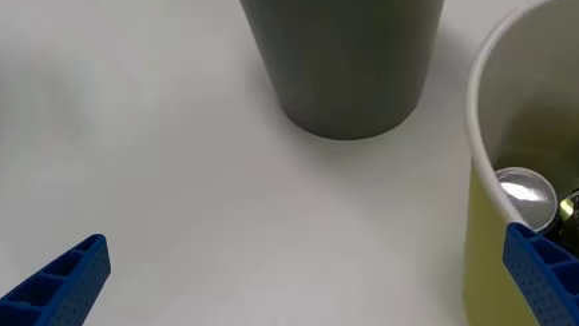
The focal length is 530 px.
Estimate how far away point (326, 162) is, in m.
0.497
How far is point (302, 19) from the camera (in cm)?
37.9
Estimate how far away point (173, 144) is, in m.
0.527
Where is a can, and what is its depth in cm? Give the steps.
Location: (530, 194)
Edges: (514, 167), (554, 228)
Apparent span = √((554 - 514)² + (228 - 167)²) = 73 px
True span ≈ 4.4 cm
Depth = focal length · true span / apparent span = 530 · 4.4 / 73 = 31.9 cm
